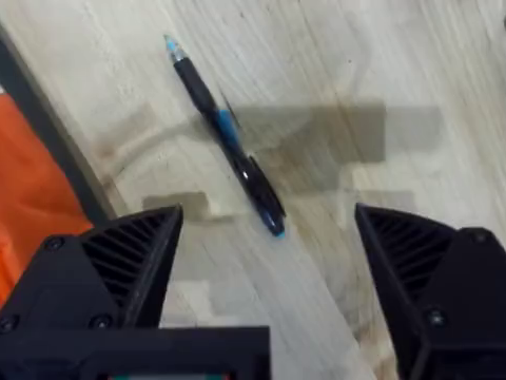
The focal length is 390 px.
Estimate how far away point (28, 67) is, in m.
0.239
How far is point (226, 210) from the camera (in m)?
0.262
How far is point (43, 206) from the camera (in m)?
0.194
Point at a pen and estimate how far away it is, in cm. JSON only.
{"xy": [220, 119], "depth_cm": 24.6}
